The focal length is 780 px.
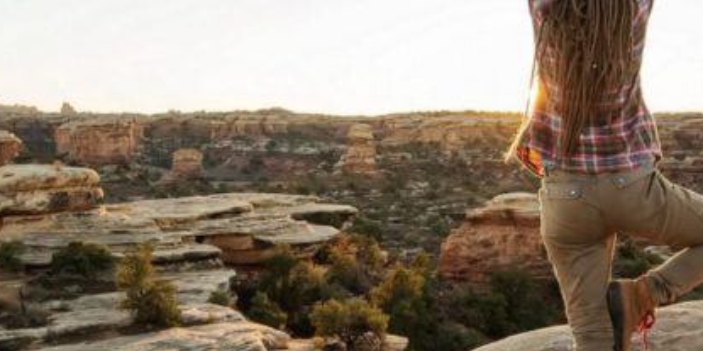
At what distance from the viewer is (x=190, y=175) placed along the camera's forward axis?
1941 inches

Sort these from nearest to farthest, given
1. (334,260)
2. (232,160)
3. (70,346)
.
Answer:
(70,346) < (334,260) < (232,160)

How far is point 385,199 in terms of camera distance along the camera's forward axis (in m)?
41.6

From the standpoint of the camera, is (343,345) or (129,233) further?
(129,233)

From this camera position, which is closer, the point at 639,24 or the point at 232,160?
the point at 639,24

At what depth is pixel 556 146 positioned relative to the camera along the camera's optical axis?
2.64 meters

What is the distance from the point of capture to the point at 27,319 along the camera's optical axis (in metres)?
15.5

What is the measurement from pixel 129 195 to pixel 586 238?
39.8 metres

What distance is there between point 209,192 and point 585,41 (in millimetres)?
40424

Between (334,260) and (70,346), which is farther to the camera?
(334,260)

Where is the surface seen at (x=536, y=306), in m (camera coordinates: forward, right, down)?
(21.27, 5.09, 3.59)

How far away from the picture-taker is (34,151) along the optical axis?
58.4m

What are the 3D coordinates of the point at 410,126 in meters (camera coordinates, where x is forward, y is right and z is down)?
(65.79, 5.05, -4.16)

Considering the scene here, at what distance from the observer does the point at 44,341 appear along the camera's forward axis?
14521 millimetres

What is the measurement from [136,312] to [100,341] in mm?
1103

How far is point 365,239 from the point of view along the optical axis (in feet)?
83.9

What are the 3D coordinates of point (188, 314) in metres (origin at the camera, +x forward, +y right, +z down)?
(15.87, -3.18, 2.73)

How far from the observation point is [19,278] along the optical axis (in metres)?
18.7

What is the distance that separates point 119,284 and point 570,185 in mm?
14759

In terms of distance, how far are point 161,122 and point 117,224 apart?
2044 inches

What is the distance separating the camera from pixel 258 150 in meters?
62.0

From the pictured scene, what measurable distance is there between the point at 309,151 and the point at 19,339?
155 feet

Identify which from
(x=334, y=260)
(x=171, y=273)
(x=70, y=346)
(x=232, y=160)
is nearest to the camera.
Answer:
(x=70, y=346)
